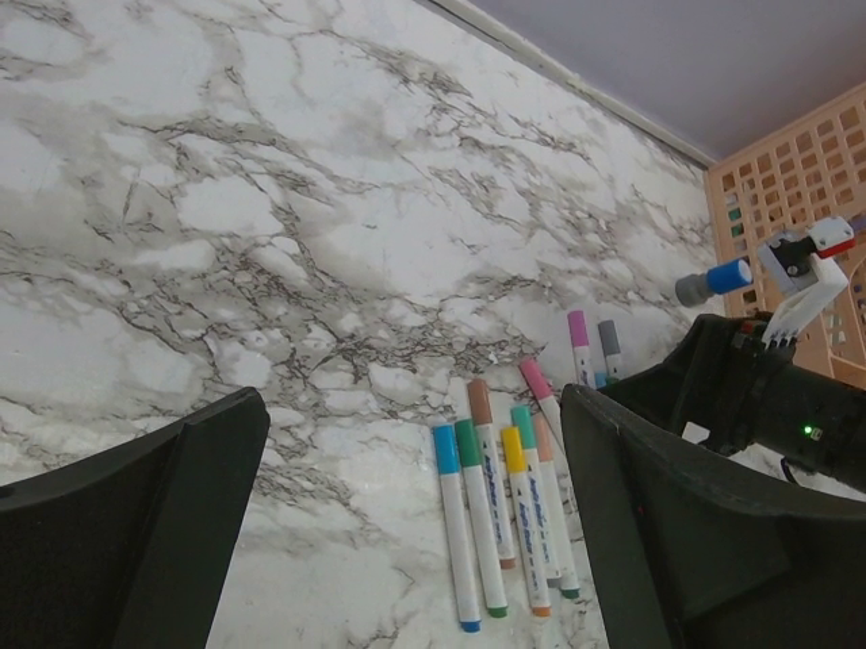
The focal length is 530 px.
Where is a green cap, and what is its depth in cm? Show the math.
Location: (467, 440)
Opposite edges: (464, 419), (471, 466)
Span in pixels = √((471 - 464)² + (466 - 419)²) = 48 px
Actual span ≈ 3.0 cm
Distance = focal length × actual span / span in pixels = 530 × 3.0 / 48 = 33.1 cm
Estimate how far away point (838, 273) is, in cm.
31.3
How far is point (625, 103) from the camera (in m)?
0.596
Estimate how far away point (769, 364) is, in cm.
31.7
